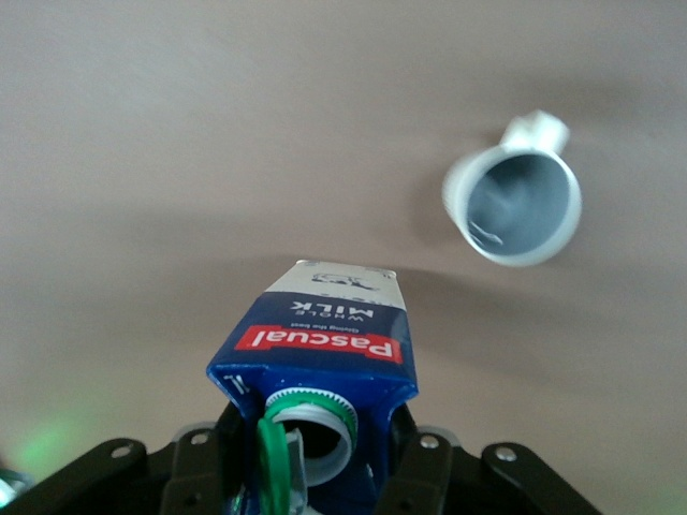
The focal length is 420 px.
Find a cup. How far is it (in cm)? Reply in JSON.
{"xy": [515, 205], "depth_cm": 37.5}
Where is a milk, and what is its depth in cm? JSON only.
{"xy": [323, 355], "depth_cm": 13.6}
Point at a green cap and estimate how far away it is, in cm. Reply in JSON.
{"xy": [274, 472], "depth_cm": 11.1}
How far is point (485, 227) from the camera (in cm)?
38.4
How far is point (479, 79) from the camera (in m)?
0.361
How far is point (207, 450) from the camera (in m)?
0.110
